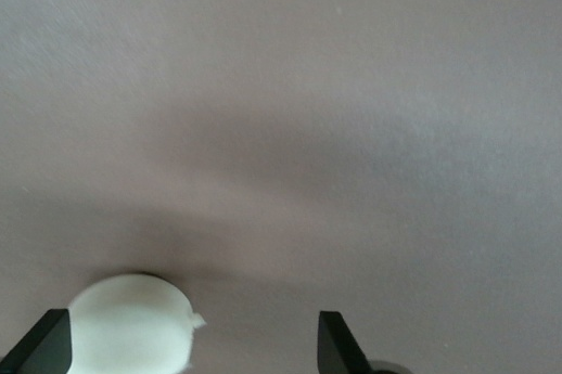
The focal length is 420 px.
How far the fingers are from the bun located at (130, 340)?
roughly 27mm
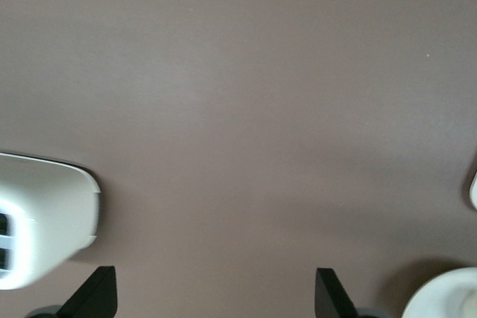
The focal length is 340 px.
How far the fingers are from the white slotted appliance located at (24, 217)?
roughly 311mm
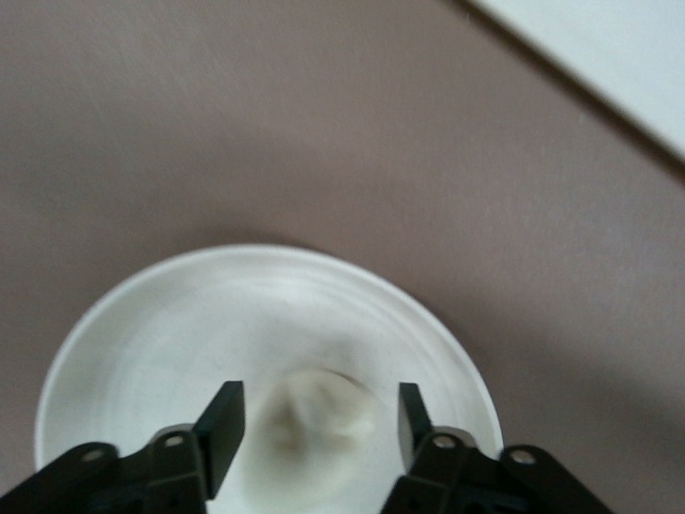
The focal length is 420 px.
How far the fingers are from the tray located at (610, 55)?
roughly 183mm
